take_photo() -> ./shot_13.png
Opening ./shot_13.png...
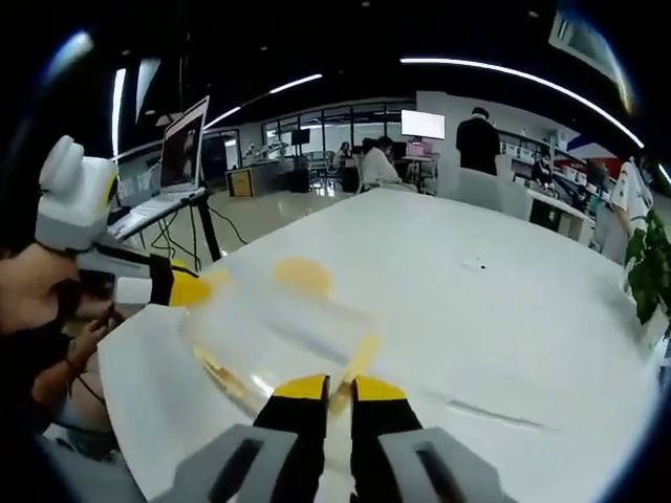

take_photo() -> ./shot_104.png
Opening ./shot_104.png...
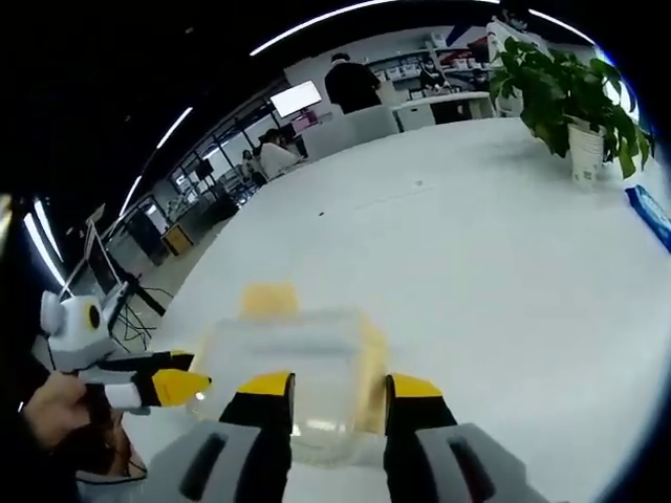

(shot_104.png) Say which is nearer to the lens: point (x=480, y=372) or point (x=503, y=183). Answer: That's point (x=480, y=372).
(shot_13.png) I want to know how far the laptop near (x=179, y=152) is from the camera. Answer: 0.428 m or so.
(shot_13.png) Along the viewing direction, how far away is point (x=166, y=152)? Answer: About 0.474 m.
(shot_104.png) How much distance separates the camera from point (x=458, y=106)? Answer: It's 2.103 m away.
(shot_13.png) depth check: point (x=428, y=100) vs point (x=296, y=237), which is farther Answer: Point (x=428, y=100) is further.
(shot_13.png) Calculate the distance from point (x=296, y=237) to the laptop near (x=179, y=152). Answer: roughly 0.427 m
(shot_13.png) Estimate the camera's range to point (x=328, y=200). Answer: About 3.475 m.
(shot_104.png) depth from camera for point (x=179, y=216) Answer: About 4.042 m.
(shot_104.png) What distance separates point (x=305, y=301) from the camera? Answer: Looks like 0.283 m.
